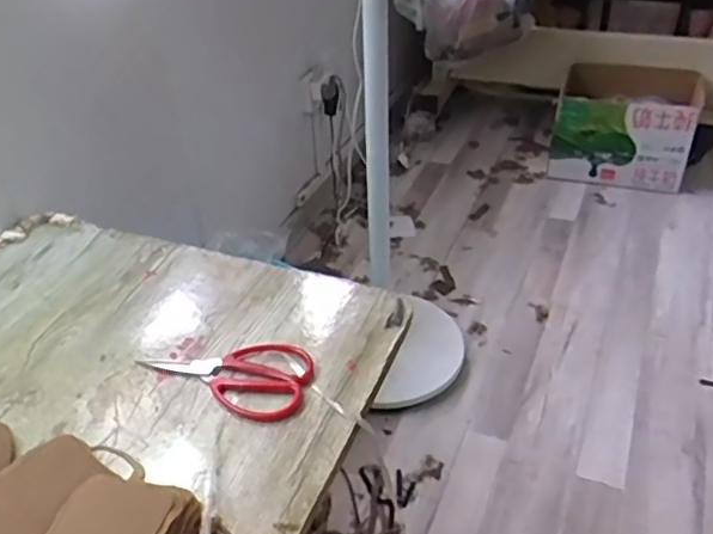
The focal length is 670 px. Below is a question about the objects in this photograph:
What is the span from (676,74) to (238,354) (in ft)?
6.147

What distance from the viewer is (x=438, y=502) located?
48.06 inches

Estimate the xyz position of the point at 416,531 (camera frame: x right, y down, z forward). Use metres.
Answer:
(0.104, 0.458, 1.168)

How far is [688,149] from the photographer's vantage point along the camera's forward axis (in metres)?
2.003

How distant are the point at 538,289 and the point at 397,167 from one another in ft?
2.354

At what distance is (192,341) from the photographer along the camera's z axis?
0.759m

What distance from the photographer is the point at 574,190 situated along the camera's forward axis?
2094 mm

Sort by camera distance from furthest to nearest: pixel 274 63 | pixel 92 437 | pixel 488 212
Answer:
pixel 488 212, pixel 274 63, pixel 92 437

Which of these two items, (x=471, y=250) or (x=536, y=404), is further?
(x=471, y=250)

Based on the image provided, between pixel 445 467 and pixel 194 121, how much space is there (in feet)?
3.825

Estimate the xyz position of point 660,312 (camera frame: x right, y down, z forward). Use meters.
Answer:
(0.706, 0.107, 1.632)

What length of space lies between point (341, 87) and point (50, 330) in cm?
121.0

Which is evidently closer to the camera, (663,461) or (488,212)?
(663,461)

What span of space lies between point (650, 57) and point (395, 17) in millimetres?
768

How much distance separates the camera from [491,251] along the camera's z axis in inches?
71.46

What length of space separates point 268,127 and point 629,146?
1.026m

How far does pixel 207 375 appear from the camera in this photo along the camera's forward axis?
2.315 feet

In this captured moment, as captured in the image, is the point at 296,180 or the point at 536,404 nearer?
the point at 536,404

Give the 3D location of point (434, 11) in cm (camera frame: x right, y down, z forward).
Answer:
(22.4, -74.1, 200.1)

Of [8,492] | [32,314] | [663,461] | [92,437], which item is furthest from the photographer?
[663,461]

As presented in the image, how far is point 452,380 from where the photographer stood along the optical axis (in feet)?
4.918

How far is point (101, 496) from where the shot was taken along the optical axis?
528 mm

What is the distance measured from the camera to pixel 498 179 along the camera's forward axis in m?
2.157
